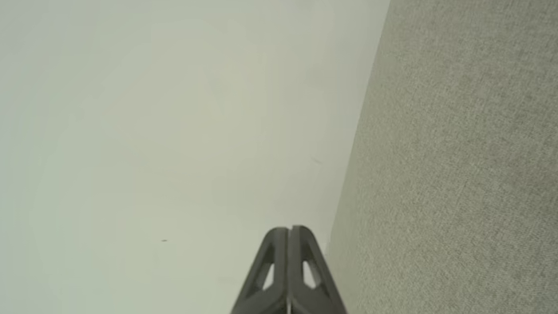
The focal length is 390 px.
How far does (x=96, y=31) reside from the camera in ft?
1.944

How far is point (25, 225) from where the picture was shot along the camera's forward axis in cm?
66.9

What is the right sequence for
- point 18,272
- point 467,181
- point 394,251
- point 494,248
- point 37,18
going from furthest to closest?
point 18,272 > point 37,18 > point 394,251 > point 467,181 > point 494,248

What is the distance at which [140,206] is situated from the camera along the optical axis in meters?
0.667

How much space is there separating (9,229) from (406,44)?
68.4 cm

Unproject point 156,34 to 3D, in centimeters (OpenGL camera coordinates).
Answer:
(-17.2, 16.8, -59.7)

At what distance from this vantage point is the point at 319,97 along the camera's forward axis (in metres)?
0.625

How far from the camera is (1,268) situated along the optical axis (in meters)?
0.689

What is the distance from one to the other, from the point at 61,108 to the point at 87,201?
0.151m

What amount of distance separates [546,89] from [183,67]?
0.515 m

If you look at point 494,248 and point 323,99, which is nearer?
point 494,248

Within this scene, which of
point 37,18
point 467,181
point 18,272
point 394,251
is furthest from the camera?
point 18,272

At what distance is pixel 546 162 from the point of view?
166 mm

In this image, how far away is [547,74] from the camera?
6.95 inches

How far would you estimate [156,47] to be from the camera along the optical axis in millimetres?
602

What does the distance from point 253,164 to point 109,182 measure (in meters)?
0.236

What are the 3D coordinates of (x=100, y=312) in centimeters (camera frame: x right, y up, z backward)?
(-34.4, -29.5, -72.2)

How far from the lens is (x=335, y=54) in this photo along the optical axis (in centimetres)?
60.8

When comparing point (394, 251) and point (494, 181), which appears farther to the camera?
point (394, 251)

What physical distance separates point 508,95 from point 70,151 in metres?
0.624

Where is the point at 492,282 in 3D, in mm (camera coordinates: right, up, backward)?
(106, -61, -180)

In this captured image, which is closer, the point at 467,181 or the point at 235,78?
the point at 467,181

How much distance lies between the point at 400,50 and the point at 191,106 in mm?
352
